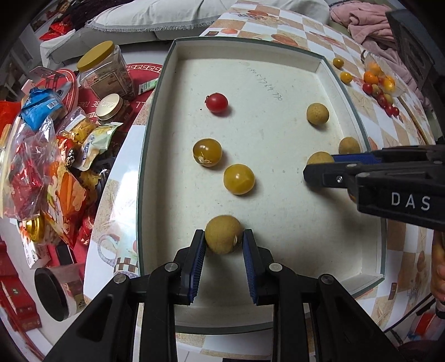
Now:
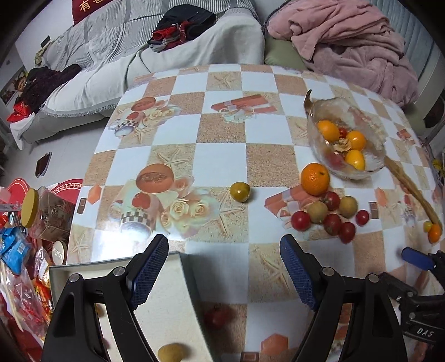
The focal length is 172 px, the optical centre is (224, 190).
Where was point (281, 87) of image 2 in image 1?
[346, 43]
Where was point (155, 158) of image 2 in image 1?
[281, 33]
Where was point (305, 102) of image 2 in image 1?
[361, 55]
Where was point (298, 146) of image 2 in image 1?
[358, 67]
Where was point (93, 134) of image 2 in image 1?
[136, 54]
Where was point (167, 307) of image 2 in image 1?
[306, 87]
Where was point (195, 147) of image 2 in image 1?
[307, 40]
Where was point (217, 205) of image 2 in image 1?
hidden
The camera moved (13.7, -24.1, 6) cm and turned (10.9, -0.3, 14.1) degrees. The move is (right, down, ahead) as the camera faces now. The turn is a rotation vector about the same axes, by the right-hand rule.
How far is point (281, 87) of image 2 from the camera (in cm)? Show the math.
In image 1: (346, 43)
Lens distortion: too large to triangulate
Depth by eye ~ 27.0 cm
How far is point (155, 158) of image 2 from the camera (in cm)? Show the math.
In image 1: (281, 33)
Lens distortion: too large to triangulate
Depth by eye ~ 21.7 cm
